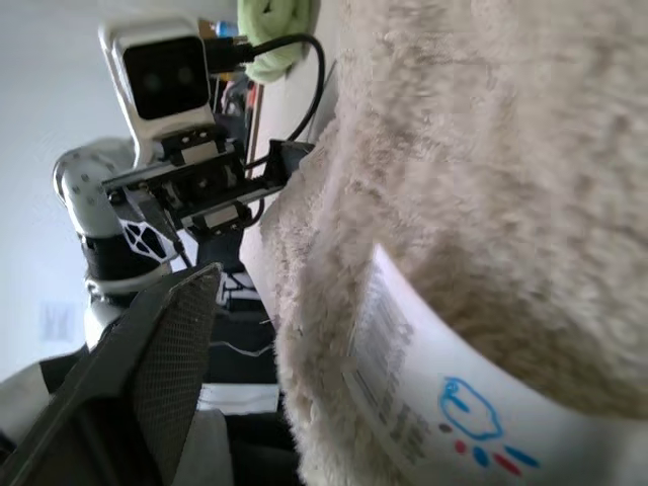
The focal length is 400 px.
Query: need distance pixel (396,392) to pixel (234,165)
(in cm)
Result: ~18.8 cm
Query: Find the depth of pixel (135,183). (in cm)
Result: ~21.6 cm
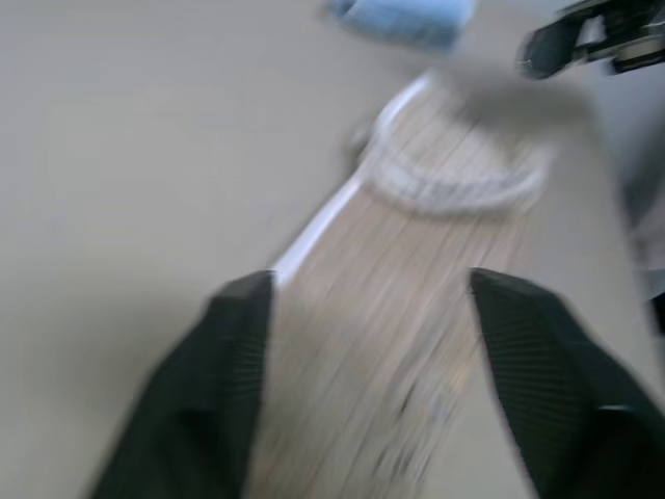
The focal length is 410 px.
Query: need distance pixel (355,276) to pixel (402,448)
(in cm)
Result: ~8.1 cm
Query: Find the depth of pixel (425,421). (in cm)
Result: ~16.2 cm
